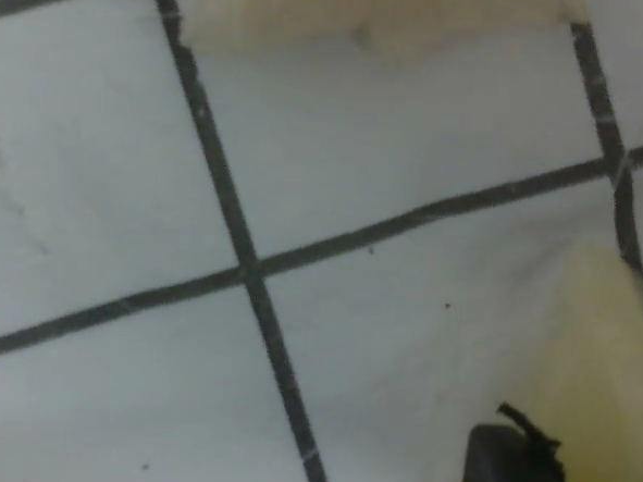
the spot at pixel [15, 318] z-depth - 0.123 meters.
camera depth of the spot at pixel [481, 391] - 0.133 meters.
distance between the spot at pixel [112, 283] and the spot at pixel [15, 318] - 0.013 meters.
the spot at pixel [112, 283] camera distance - 0.125 meters.
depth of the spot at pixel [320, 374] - 0.130 meters.
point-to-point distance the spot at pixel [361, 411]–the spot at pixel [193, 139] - 0.042 meters.
